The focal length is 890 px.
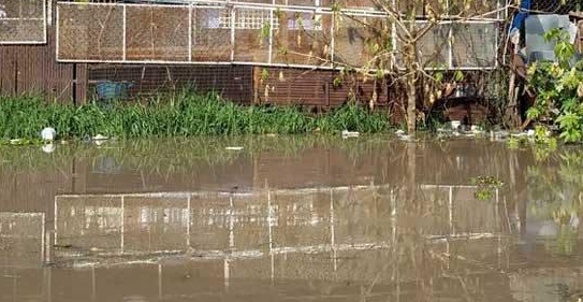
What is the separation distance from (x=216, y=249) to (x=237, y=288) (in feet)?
2.95

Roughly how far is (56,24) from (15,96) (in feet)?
3.44

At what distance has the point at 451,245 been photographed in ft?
19.7

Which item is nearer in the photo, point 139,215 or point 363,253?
point 363,253

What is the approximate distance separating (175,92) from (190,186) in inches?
158

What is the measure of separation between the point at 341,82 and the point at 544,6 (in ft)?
11.4

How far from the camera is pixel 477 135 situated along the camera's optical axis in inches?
459

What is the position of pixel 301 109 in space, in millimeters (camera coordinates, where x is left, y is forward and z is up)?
(-139, 12224, 575)

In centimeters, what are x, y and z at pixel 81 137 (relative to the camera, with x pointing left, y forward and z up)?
(253, 1111, 18)

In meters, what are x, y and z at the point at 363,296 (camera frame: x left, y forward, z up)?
(-0.40, 4.93, -0.79)

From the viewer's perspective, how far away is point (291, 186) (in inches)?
325

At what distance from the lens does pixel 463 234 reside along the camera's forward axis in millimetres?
6338

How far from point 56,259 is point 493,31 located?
26.5 ft

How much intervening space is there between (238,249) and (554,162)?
4798 millimetres

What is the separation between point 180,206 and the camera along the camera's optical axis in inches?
288

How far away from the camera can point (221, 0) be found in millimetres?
12027

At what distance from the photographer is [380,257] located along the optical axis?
572 cm

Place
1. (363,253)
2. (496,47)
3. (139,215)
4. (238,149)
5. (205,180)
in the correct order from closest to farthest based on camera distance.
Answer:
(363,253) → (139,215) → (205,180) → (238,149) → (496,47)

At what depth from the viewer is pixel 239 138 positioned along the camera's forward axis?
11342 mm

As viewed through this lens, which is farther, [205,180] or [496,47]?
[496,47]

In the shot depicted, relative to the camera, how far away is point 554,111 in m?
11.4

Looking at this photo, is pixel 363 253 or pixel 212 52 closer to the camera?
pixel 363 253

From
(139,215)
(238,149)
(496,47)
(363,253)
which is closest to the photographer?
(363,253)
